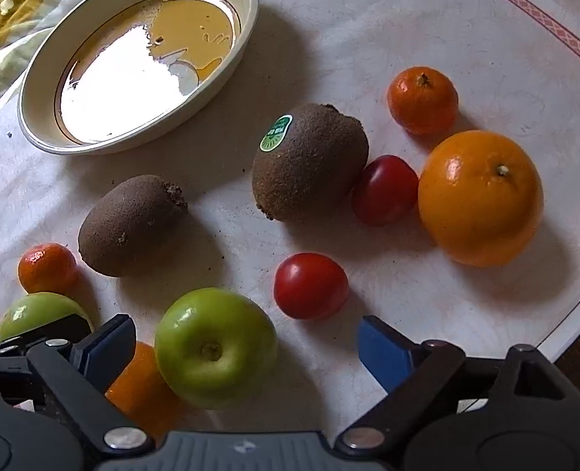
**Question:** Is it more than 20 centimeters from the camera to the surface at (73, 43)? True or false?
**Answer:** True.

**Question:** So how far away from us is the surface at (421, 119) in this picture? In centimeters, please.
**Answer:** About 20.0 centimeters.

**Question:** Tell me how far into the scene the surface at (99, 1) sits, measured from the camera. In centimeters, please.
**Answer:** About 28.8 centimeters.

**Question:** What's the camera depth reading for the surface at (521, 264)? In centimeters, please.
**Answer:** About 18.2 centimeters.

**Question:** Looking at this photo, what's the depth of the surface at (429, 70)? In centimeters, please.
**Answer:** About 19.7 centimeters.

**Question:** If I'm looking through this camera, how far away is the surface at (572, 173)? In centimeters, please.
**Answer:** About 19.1 centimeters.

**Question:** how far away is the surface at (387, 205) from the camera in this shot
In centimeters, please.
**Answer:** About 18.8 centimeters.

